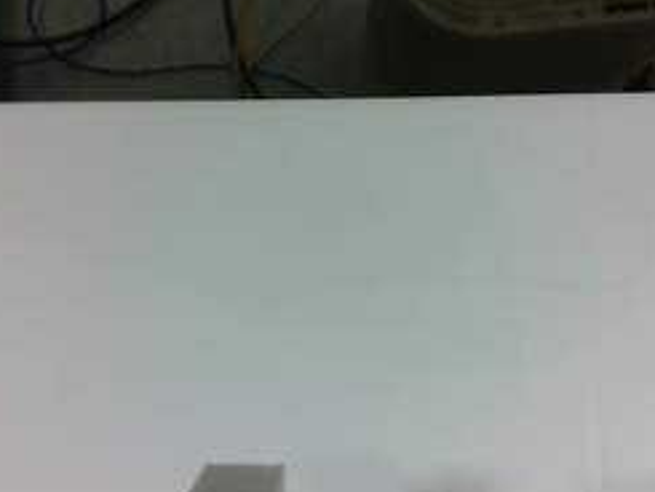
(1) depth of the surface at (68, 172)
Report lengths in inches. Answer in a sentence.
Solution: The distance between the lens and the surface at (68, 172) is 11.5 inches.
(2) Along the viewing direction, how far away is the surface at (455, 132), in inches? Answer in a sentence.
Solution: The surface at (455, 132) sits 11.5 inches from the camera.
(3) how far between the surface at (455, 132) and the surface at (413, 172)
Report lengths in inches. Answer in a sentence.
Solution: The vector from the surface at (455, 132) to the surface at (413, 172) has a length of 0.8 inches.
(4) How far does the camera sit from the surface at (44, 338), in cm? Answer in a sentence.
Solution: The surface at (44, 338) has a depth from the camera of 29.1 centimeters.
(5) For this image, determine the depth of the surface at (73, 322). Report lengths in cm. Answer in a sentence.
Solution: The camera sees the surface at (73, 322) at a depth of 29.1 centimeters.
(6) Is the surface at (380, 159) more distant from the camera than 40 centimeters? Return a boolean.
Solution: false
